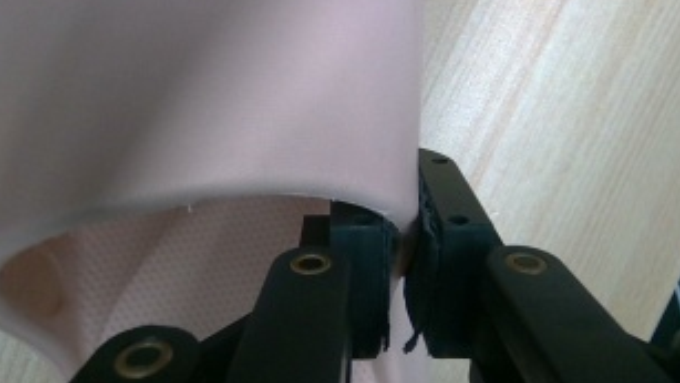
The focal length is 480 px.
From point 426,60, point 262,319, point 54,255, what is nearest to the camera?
point 262,319

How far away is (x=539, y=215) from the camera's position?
0.157 meters

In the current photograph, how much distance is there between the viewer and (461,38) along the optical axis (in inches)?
5.97

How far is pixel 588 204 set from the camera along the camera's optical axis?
0.521 feet

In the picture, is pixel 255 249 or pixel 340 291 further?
pixel 255 249

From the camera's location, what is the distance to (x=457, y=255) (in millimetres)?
84

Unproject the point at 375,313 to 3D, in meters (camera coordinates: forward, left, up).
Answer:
(0.090, -0.007, -0.023)

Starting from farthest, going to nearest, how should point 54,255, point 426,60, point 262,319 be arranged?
point 426,60 > point 54,255 > point 262,319

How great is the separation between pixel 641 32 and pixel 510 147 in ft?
0.198

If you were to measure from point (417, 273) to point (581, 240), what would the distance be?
0.092 meters

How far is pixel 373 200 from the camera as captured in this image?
0.300ft

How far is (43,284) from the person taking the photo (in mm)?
126

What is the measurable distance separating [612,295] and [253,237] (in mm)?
123

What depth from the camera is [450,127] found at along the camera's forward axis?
0.153 m

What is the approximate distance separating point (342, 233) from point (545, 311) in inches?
1.46

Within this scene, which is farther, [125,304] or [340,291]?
[125,304]

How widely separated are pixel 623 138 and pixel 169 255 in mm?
151

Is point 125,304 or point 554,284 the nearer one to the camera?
point 554,284

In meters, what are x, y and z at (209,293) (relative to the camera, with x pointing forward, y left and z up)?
(0.141, 0.038, -0.030)

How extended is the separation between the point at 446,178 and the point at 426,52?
0.061 m

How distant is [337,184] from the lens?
0.089m

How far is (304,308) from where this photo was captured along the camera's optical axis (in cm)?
6.9

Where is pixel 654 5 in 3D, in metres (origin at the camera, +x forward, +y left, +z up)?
(0.158, -0.106, 0.063)
